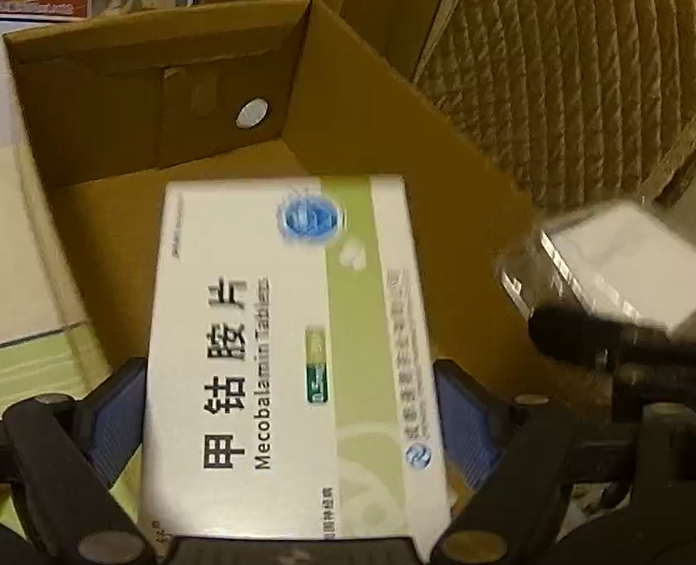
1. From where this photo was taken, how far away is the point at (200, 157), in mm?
443 millimeters
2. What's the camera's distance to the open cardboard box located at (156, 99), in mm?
379 millimeters
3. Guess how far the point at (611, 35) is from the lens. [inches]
25.6 inches
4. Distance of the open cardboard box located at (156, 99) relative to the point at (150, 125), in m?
0.021 meters
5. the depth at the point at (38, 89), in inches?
12.7 inches
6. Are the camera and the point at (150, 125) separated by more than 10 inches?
yes
